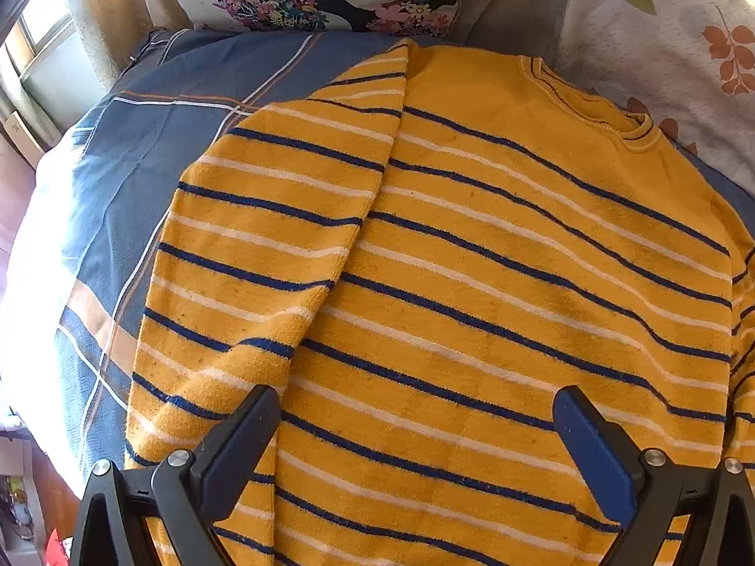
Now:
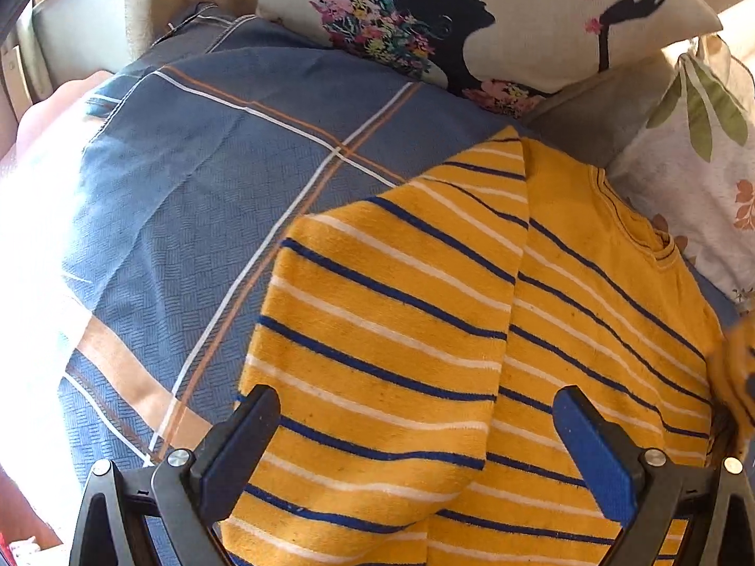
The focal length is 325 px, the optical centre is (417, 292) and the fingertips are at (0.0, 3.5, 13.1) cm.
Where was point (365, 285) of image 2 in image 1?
[228, 201]
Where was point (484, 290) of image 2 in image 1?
[339, 181]
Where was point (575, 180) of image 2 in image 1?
[486, 67]
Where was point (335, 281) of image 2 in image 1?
[208, 204]
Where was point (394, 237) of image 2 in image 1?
[247, 155]
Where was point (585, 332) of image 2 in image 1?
[493, 213]
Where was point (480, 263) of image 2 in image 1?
[335, 157]
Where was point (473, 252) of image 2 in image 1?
[325, 149]
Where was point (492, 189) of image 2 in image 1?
[364, 93]
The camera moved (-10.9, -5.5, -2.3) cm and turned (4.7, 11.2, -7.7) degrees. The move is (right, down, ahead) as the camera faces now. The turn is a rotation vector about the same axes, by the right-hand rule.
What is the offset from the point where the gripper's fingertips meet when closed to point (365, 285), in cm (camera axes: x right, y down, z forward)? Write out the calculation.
Same point in image 1: (228, 201)
Lens distortion: too large to triangulate
Depth by eye ≈ 16.8 cm
Right of the camera = (x − centre x) × depth / focal length = (365 − 417) × 16.8 / 325 = -2.7 cm
Down from the camera = (y − centre y) × depth / focal length = (285 − 292) × 16.8 / 325 = -0.4 cm
Offset = (right, down, depth) − fingertips = (-2.7, -0.4, 16.8) − (0.0, 3.5, 13.1) = (-2.7, -3.9, 3.7) cm
Would the fingertips close on that exact spot? no
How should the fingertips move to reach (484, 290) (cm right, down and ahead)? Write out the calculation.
Same point in image 1: (339, 181)
Lens distortion: small
Without the rotation = (339, 181) rotated by (-4.7, -11.2, 7.7) degrees = (286, 190)
Shift in x = 286 − 484 = -198 px
Pixels from centre = 286 − 417 = -131 px
Depth = (focal length × move right − pixels from centre × move ahead) / shift = (325 × (-10.9) − (-131) × (-2.3)) / (-198) = (-3542.5 − 301.3) / (-198) = -3843.8 / (-198) = 19.4 cm
Right of the camera = (x − centre x) × depth / focal length = (484 − 417) × 19.4 / 325 = 4.0 cm
Down from the camera = (y − centre y) × depth / focal length = (290 − 292) × 19.4 / 325 = -0.1 cm
Offset = (right, down, depth) − fingertips = (4.0, -0.1, 19.4) − (0.0, 3.5, 13.1) = (4.0, -3.6, 6.3) cm
Would the fingertips close on that exact spot? no
